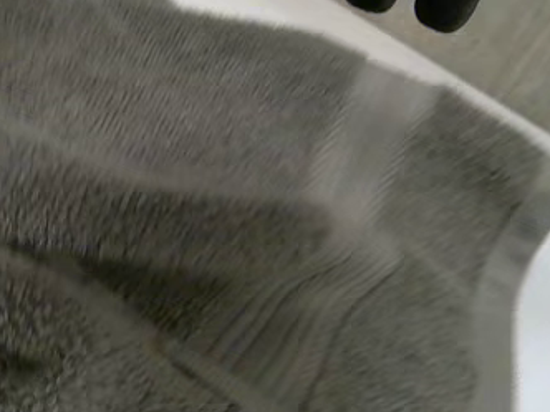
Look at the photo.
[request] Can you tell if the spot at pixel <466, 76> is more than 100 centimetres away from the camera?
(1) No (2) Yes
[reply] 1
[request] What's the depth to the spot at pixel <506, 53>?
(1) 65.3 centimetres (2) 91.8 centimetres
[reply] 1
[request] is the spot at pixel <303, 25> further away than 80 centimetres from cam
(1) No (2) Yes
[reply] 1
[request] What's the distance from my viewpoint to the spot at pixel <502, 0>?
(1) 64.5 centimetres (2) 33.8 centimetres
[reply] 1
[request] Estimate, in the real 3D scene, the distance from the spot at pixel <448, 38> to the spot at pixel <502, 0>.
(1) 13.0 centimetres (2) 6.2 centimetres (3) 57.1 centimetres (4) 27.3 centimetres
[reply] 2
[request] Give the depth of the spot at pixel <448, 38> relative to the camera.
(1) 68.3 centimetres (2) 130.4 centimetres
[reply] 1
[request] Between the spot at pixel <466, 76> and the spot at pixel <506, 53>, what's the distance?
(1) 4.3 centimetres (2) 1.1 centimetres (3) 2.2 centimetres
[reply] 1
